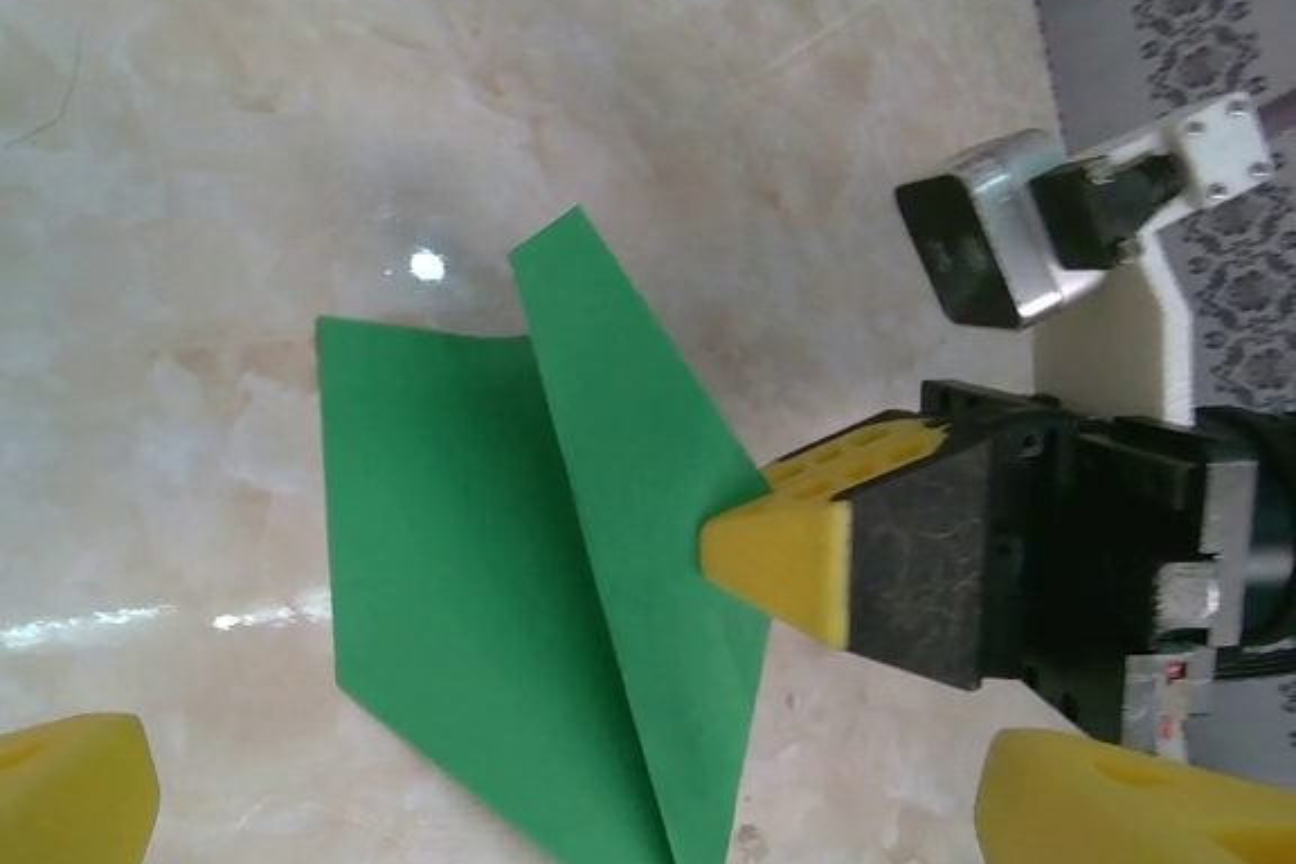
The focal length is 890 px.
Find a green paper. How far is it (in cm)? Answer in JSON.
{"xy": [523, 484], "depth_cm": 27.9}
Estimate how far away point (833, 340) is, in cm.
40.7
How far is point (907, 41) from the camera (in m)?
0.512
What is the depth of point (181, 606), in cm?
21.1
